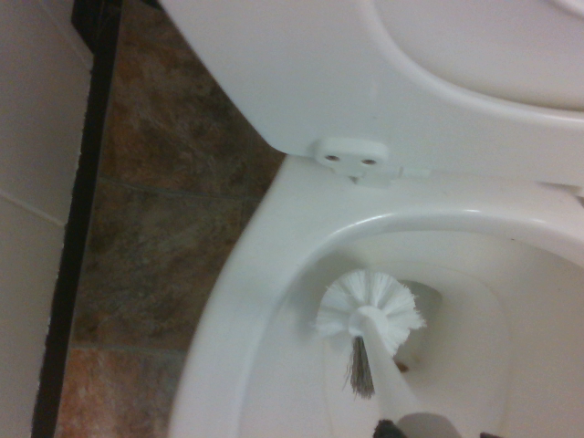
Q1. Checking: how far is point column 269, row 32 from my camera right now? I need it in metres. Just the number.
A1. 0.202

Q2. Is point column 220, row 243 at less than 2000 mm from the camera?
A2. yes

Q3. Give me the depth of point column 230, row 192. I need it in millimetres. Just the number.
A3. 694

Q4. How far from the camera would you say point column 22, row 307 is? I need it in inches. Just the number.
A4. 20.4

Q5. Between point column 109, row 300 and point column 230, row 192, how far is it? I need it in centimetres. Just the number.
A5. 19.2

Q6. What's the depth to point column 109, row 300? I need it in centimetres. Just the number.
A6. 65.2

